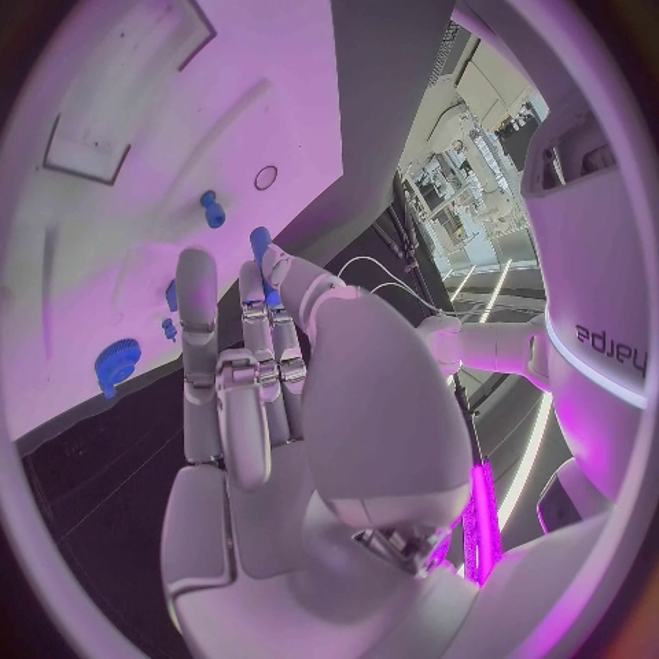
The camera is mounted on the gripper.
- farther target (pixel x=181, y=180, the peg @ x=212, y=206): The peg @ x=212, y=206.
